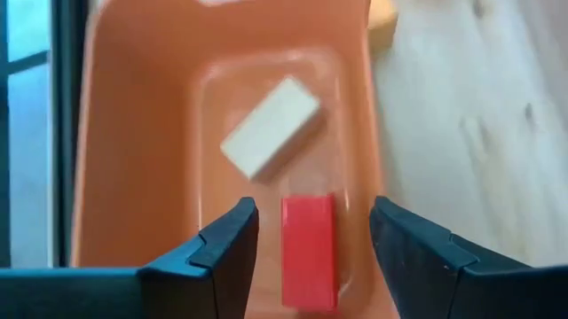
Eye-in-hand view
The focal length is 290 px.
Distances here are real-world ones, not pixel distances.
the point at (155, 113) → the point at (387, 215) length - 164 mm
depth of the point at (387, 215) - 89 mm
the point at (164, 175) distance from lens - 192 mm
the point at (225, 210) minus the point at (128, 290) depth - 166 mm
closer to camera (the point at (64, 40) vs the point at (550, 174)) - the point at (550, 174)
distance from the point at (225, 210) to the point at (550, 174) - 200 mm
